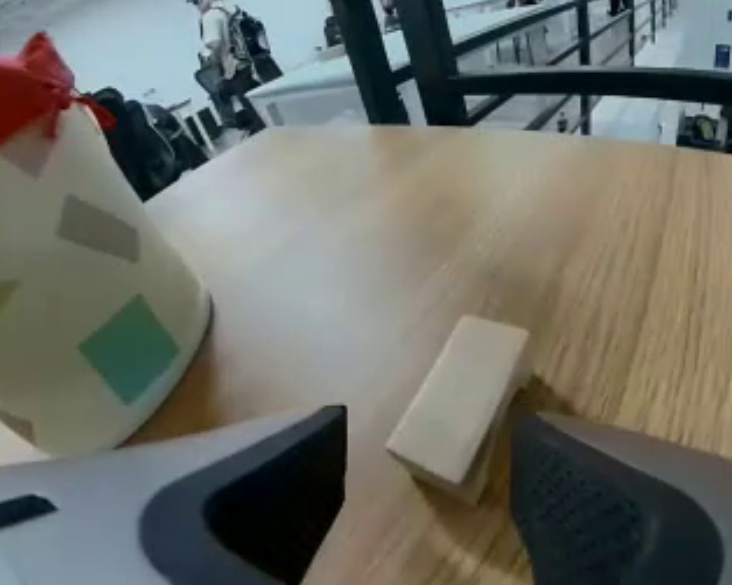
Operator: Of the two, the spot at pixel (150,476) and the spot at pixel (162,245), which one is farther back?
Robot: The spot at pixel (162,245), it's more distant.
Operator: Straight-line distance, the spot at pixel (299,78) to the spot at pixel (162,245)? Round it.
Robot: I get 138 centimetres.
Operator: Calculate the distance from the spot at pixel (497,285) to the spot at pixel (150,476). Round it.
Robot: approx 17 centimetres
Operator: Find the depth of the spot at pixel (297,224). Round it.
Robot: It's roughly 31 centimetres from the lens.
